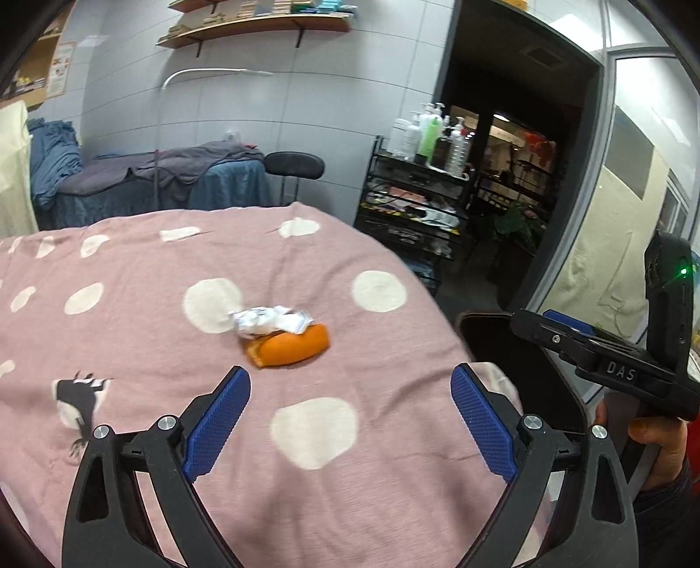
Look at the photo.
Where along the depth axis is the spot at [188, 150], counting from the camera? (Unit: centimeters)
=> The depth is 81.2cm.
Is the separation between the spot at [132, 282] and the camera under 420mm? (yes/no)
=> yes
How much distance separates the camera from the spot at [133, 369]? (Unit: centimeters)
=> Approximately 16.8cm.
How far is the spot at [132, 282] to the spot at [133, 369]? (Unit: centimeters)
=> approx 14.6cm
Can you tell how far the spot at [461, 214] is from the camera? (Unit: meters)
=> It's 0.793m away.
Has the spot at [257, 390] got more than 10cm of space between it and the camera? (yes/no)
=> yes
